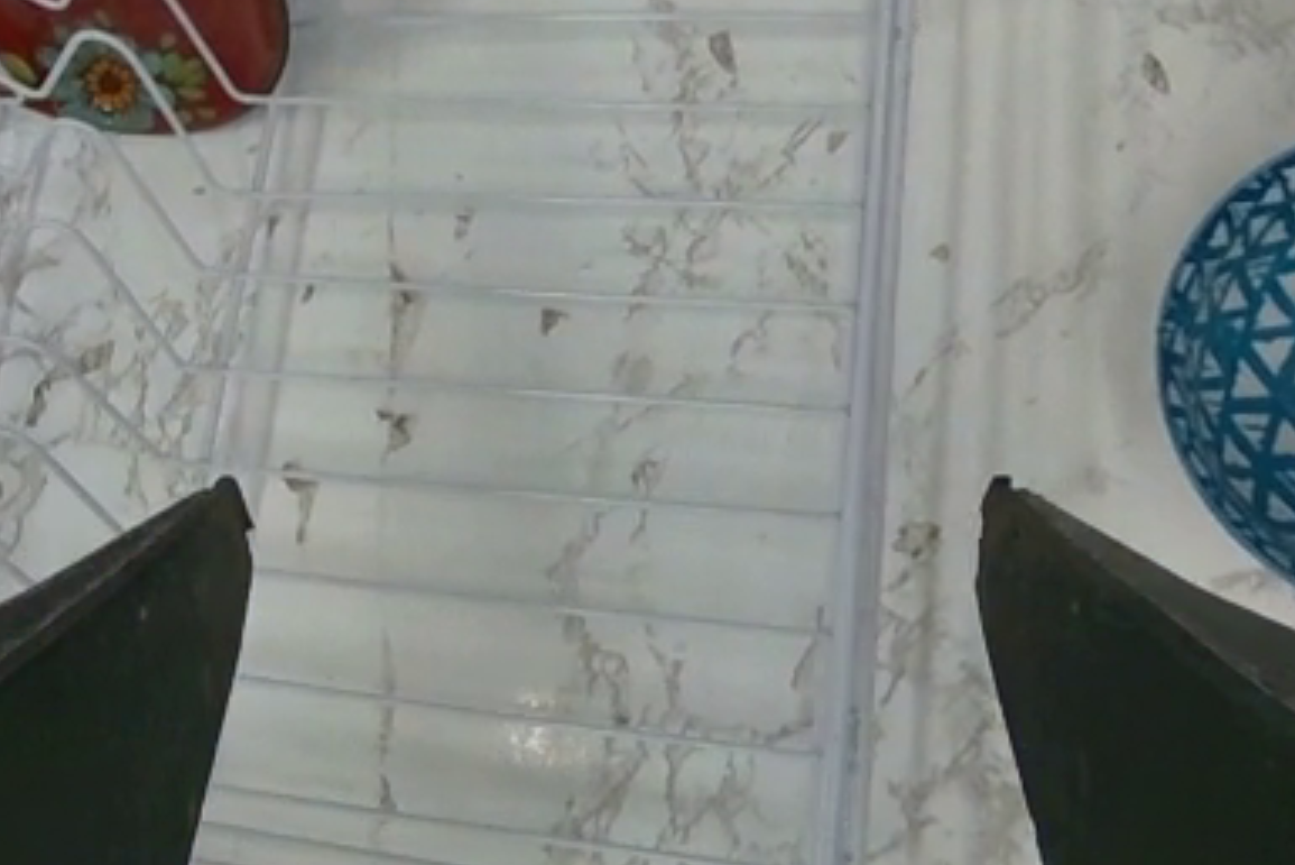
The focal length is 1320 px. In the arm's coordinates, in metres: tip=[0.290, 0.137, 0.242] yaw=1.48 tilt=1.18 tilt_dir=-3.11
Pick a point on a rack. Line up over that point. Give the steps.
Rack: pixel (889, 203)
Spot straight below the gripper: (843, 652)
Error right in the image ≈ 0.021 m
Error up in the image ≈ 0.127 m
Image right, in the arm's axes = (cos(yaw), sin(yaw)) = (cos(1.48), sin(1.48)) = (0.091, 0.996)
Image up, in the arm's axes = (-sin(yaw), cos(yaw)) = (-0.996, 0.091)
Move = error right × image right + error up × image up = 0.021 × (0.091, 0.996) + 0.127 × (-0.996, 0.091) = (-0.125, 0.032) m
New position = tip + move = (0.290, 0.137) + (-0.125, 0.032) = (0.165, 0.169) m
Length of the move = √((-0.125)² + 0.032²) = 0.129 m
Lined up before moving (within 0.02 m)? 0.129 ≥ 0.02, so no
